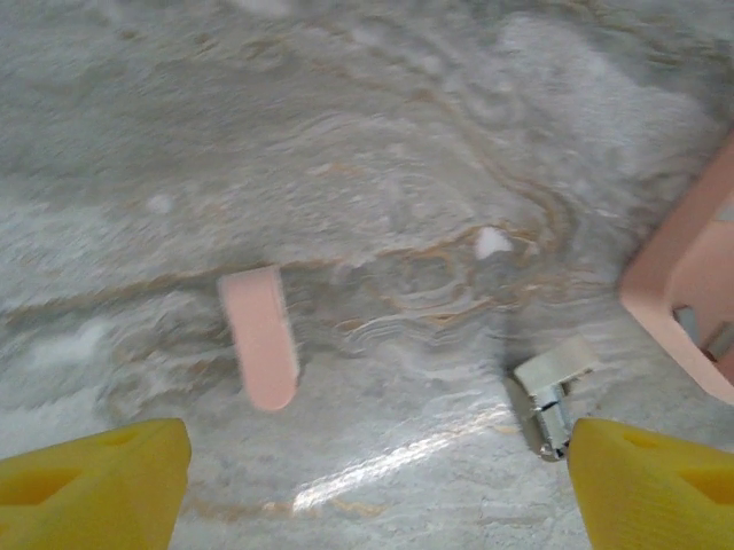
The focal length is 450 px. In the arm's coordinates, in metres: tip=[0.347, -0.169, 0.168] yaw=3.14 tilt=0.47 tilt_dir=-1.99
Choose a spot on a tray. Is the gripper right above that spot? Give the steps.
Tray: at (670, 287)
Going straight down, the gripper lands at: (322, 334)
Offset right in the image ~ 0.181 m
Offset up in the image ~ 0.024 m
Image right, in the arm's axes = (cos(yaw), sin(yaw)) = (cos(3.14), sin(3.14)) = (-1.000, 0.002)
Image up, in the arm's axes = (-sin(yaw), cos(yaw)) = (-0.002, -1.000)
Move = offset right * image right + offset up * image up = 0.181 * (-1.000, 0.002) + 0.024 * (-0.002, -1.000) = (-0.181, -0.024) m
Target = tip + move = (0.347, -0.169) + (-0.181, -0.024) = (0.166, -0.193) m
Length of the move = sqrt((-0.181)**2 + (-0.024)**2) = 0.183 m
Lined up (within 0.02 m)? 0.183 >= 0.02, so no
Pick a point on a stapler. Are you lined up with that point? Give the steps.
Stapler: at (554, 401)
Going straight down, the gripper lands at: (322, 334)
Offset right in the image ~ 0.129 m
Offset up in the image ~ -0.041 m
Image right, in the arm's axes = (cos(yaw), sin(yaw)) = (cos(3.14), sin(3.14)) = (-1.000, 0.002)
Image up, in the arm's axes = (-sin(yaw), cos(yaw)) = (-0.002, -1.000)
Move = offset right * image right + offset up * image up = 0.129 * (-1.000, 0.002) + (-0.041) * (-0.002, -1.000) = (-0.129, 0.041) m
Target = tip + move = (0.347, -0.169) + (-0.129, 0.041) = (0.218, -0.128) m
Length of the move = sqrt((-0.129)**2 + 0.041**2) = 0.135 m
Lined up (within 0.02 m)? 0.135 >= 0.02, so no
